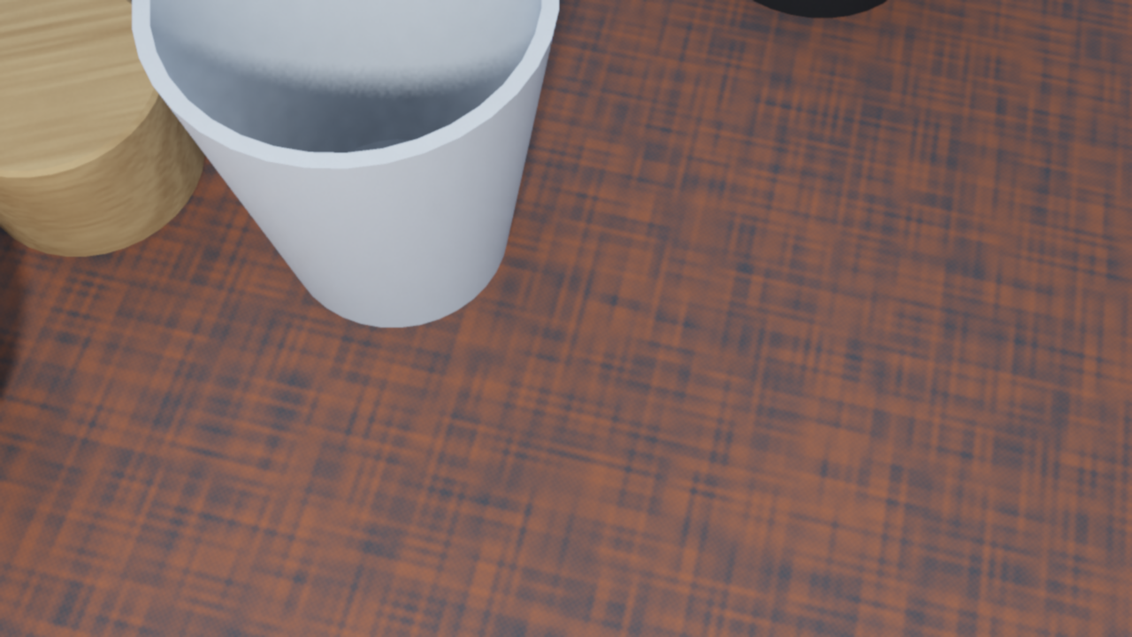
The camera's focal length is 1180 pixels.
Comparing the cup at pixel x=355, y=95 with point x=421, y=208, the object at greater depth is the cup at pixel x=355, y=95.
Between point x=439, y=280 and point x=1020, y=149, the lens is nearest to point x=439, y=280.
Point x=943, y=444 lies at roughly 25.7 centimetres from the camera.
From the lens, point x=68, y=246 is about 26.8 centimetres away.
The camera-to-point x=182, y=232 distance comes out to 27.7 centimetres.
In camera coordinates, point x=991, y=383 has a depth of 26.4 centimetres.
